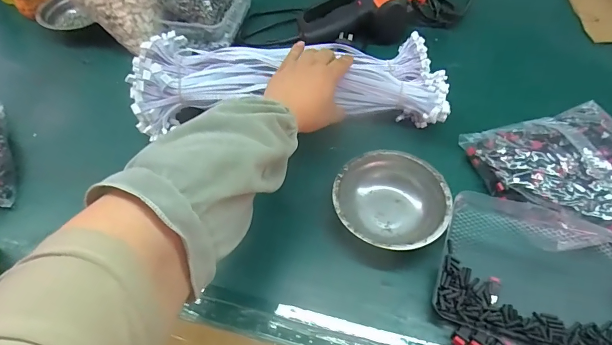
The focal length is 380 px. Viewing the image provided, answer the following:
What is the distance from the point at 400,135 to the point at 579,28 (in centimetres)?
40.4

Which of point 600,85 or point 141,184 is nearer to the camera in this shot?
point 141,184

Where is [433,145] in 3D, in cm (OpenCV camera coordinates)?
(17.4, -3.7, 52.0)

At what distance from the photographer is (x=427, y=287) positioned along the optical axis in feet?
1.31

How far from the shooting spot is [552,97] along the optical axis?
57.5cm

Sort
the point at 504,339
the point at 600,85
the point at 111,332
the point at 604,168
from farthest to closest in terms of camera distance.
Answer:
the point at 600,85, the point at 604,168, the point at 504,339, the point at 111,332

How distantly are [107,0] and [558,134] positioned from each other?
640 mm

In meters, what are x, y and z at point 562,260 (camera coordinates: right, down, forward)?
(0.263, 0.090, 0.391)

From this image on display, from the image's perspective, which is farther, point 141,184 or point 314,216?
point 314,216

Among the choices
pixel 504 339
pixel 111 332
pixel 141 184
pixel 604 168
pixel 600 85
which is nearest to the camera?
pixel 111 332

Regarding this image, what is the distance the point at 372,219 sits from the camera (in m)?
0.45

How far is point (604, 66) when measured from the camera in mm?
597

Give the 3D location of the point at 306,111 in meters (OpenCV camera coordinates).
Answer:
(0.001, -0.070, 0.439)

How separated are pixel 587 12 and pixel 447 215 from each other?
551mm

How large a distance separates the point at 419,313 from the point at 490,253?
3.90 inches

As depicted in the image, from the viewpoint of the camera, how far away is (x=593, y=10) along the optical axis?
673mm

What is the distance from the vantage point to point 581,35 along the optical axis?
635 mm

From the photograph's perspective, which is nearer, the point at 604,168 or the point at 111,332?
the point at 111,332

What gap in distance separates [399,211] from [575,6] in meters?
0.57

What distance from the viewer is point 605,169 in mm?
424

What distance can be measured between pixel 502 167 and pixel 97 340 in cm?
43.0

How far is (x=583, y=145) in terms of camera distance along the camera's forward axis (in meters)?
0.44

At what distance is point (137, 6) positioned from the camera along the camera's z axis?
0.57 metres
